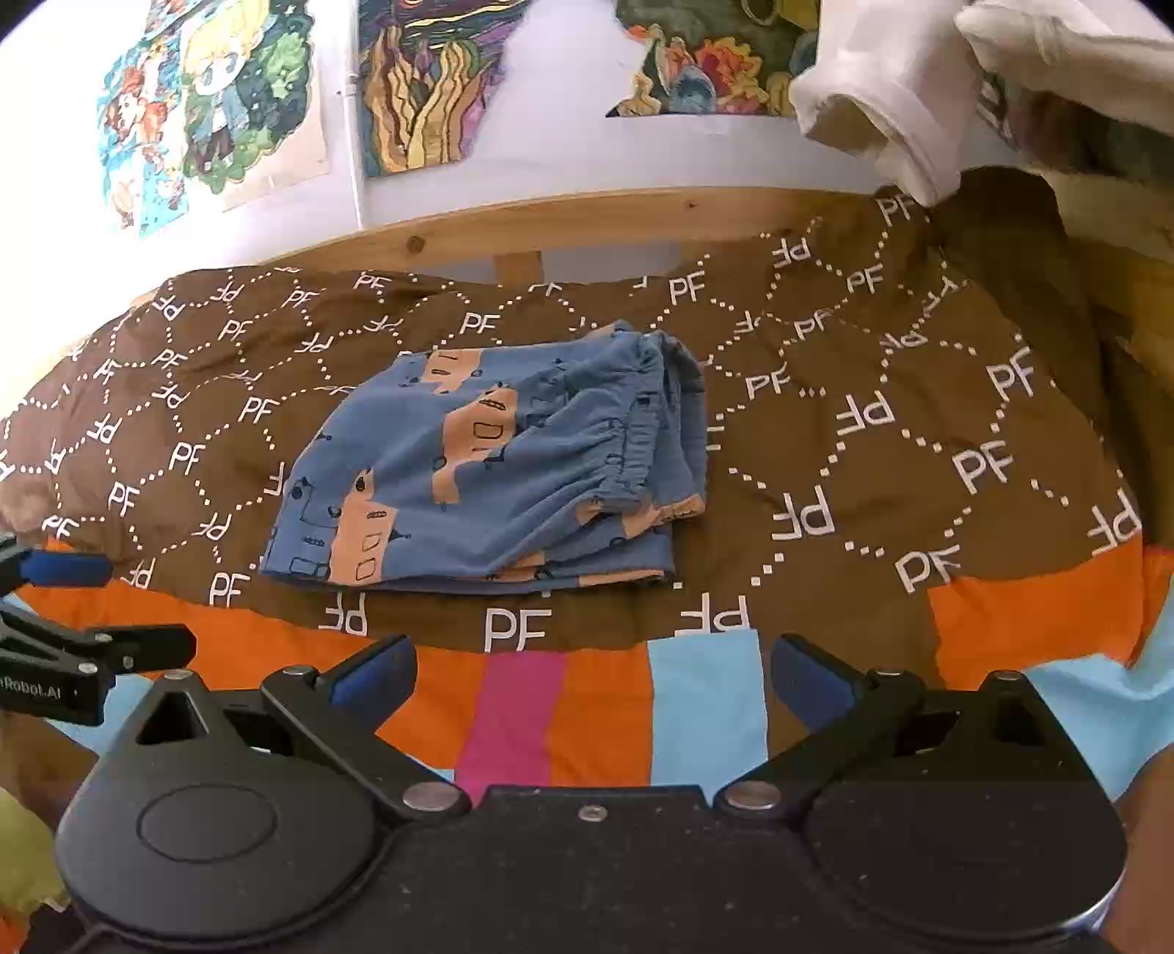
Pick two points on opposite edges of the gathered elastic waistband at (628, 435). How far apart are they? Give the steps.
Physical span ≈ 2.2 cm
Opposite edges: (612, 432), (656, 442)
Span in pixels = √((656 − 612)² + (442 − 432)²) = 45 px
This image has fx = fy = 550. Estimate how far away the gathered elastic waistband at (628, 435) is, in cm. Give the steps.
Depth = focal length × physical span / span in pixels = 550 × 2.2 / 45 = 26.9 cm
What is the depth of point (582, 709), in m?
0.21
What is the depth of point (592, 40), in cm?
43.1
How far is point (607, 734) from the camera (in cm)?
19.7
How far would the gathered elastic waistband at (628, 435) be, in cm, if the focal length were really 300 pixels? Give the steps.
Depth = focal length × physical span / span in pixels = 300 × 2.2 / 45 = 14.7 cm
